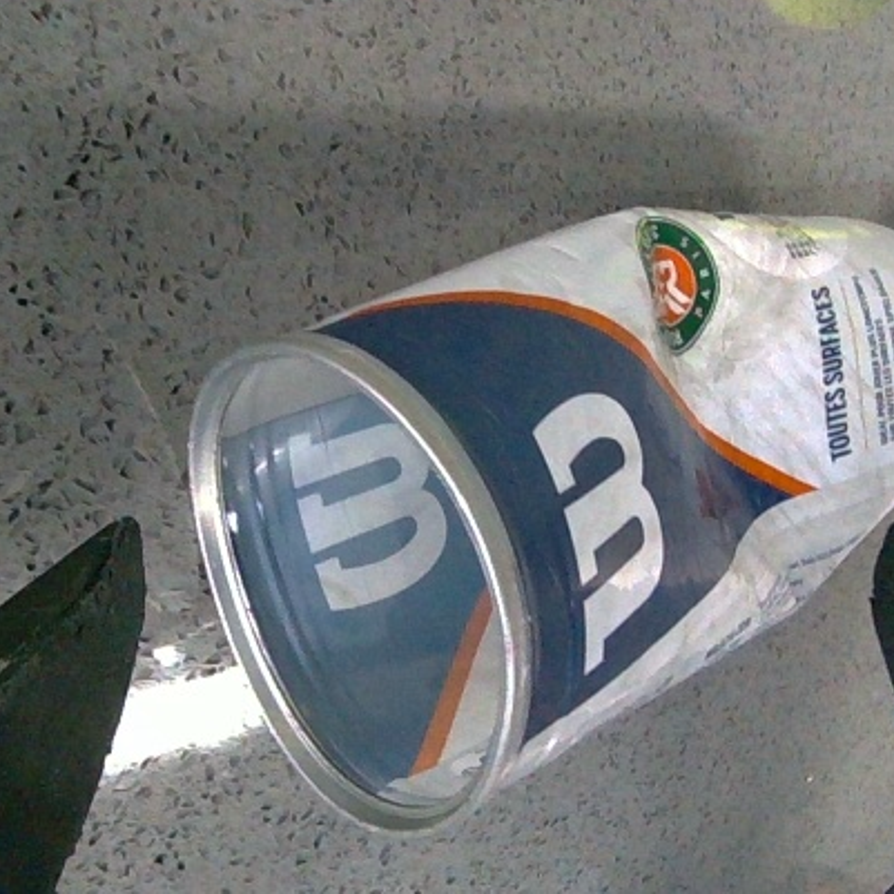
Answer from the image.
In gripper coordinates, the offset from the fingertips to the can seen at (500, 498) is 0.1 cm to the right, 0.1 cm up and 1.0 cm forward.
